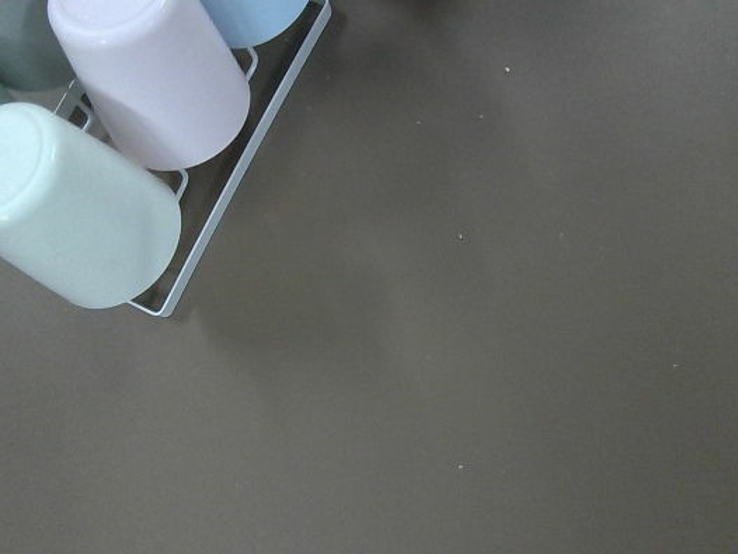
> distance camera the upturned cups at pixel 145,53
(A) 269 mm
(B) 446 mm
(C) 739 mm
A
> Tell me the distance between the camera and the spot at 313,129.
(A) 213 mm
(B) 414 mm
B
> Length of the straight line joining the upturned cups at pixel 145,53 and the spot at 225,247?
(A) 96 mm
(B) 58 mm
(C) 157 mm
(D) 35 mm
C
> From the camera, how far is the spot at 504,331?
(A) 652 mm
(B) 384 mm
B
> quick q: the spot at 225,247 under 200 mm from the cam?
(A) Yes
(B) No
B
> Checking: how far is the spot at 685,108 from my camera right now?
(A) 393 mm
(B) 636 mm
A
